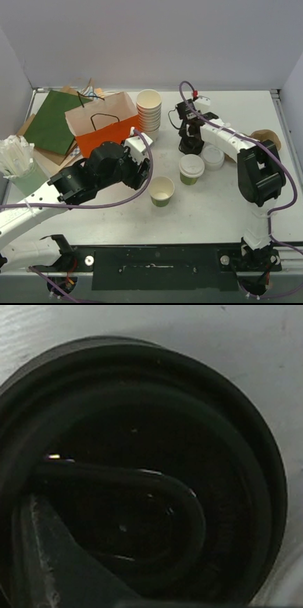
The image puts the black lid @ (228, 460) at a depth of 6.2 inches.
Seen from the camera, the spot at (177, 357) lies at a depth of 6.3 inches.
The z-distance from the camera to the spot at (149, 440) is 6.1 inches.
Ranking the spot at (202, 533) and the spot at (2, 315) by depth, the farther comes out as the spot at (2, 315).
As far as I can tell, the spot at (202, 454) is 6.2 inches from the camera.
